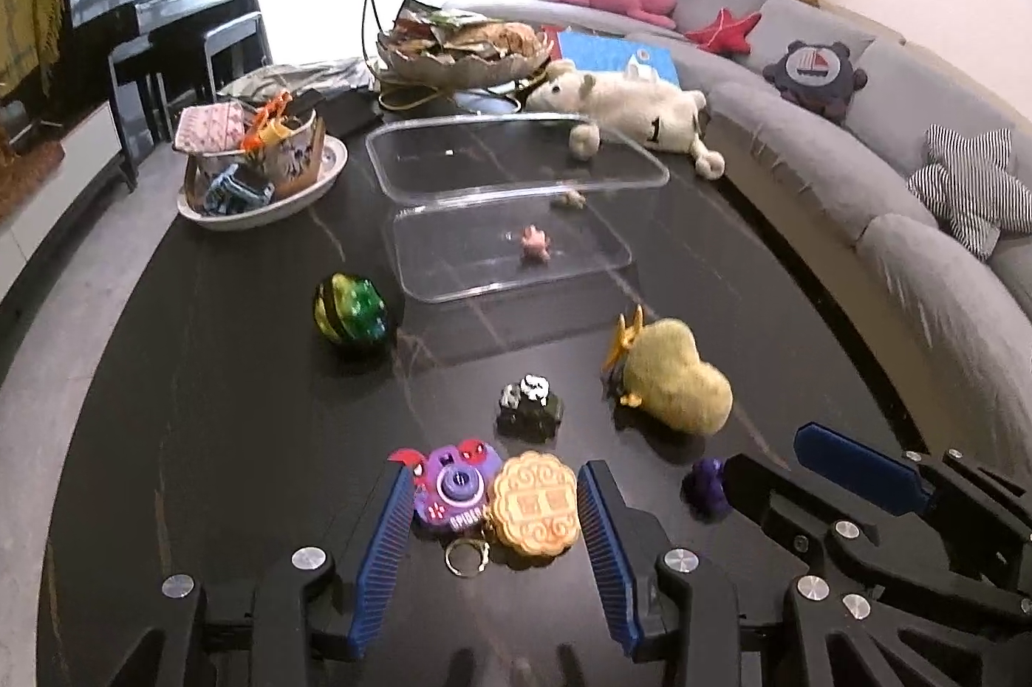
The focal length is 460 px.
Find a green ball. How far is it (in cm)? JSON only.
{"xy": [349, 315], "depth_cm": 27.2}
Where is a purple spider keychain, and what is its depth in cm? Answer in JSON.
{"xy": [453, 492], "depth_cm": 22.7}
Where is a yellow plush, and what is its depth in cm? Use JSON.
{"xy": [673, 385], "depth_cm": 26.4}
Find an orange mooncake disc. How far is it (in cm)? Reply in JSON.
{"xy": [541, 507], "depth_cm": 23.0}
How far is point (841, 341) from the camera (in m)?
0.921
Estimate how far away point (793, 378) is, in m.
0.330
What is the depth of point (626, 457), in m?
0.275
